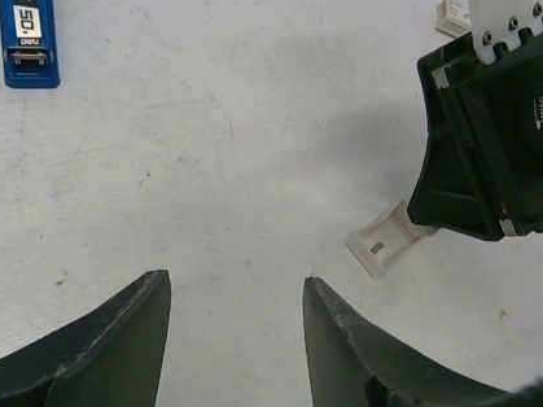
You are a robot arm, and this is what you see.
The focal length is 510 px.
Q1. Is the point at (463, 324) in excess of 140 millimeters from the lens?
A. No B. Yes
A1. B.

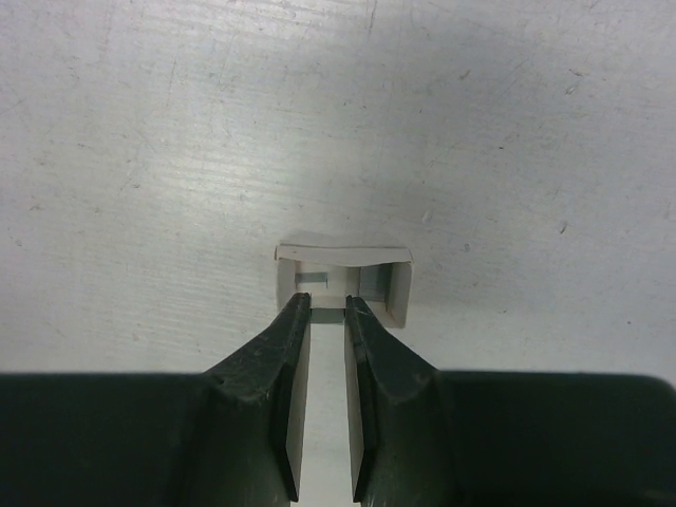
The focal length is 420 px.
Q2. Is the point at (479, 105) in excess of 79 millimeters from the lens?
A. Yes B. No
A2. A.

